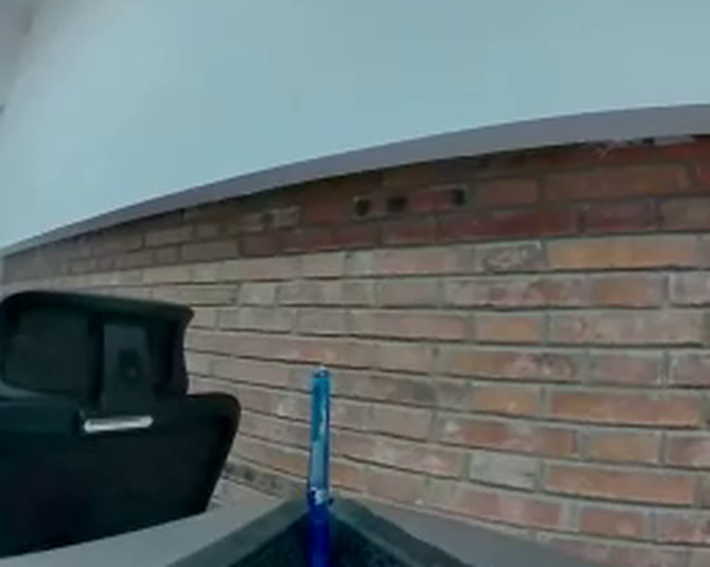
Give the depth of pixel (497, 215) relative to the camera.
0.709 m
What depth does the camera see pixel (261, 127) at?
0.821 m
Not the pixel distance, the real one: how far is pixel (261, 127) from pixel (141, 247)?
0.657 m
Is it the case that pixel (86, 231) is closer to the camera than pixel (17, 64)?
yes
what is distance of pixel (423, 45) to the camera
0.667 m
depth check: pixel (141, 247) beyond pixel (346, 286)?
yes
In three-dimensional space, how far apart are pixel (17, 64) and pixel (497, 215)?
3.143 m
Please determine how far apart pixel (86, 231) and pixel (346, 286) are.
1.080 m
